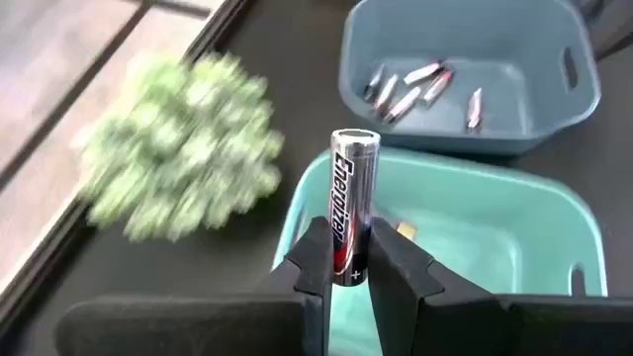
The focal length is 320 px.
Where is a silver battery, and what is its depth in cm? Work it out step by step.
Position in the image: (353, 202)
Endpoints: (353, 285), (355, 129)
Apparent span = √((355 − 353)² + (285 − 129)²) = 156 px
Real span ≈ 4.8 cm
Depth = focal length × real span / apparent span = 320 × 4.8 / 156 = 9.8 cm
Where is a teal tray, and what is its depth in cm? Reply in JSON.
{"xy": [554, 232], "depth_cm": 25.0}
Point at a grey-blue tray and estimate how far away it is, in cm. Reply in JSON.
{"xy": [554, 36], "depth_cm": 30.9}
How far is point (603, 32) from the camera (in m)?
0.363
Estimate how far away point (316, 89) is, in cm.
37.7
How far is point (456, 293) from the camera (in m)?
0.061
